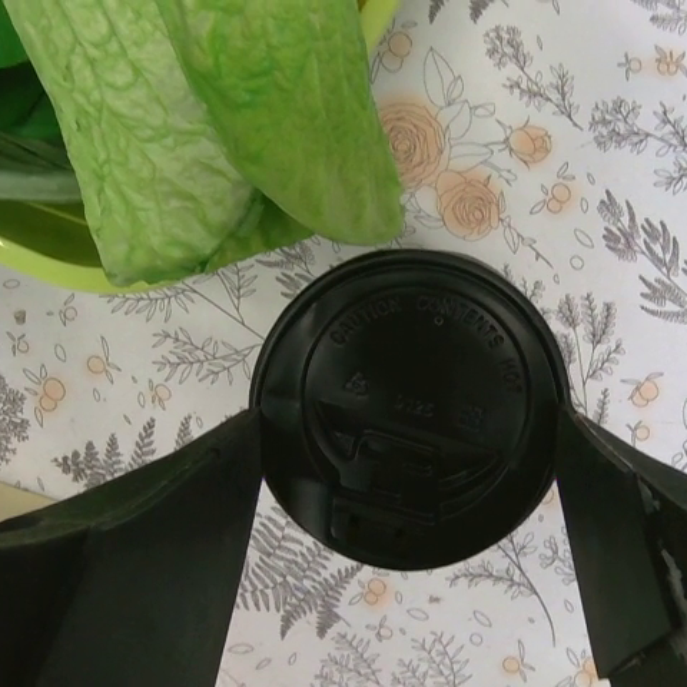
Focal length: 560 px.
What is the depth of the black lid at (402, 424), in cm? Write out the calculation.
True span ≈ 8.7 cm
Opposite edges: (379, 565), (432, 252)
Span in pixels = √((432 - 379)² + (565 - 252)²) = 317 px
Depth = focal length × true span / span in pixels = 560 × 8.7 / 317 = 15.4 cm
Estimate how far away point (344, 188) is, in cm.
13.0
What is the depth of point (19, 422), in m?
0.268
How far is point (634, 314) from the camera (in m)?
0.261
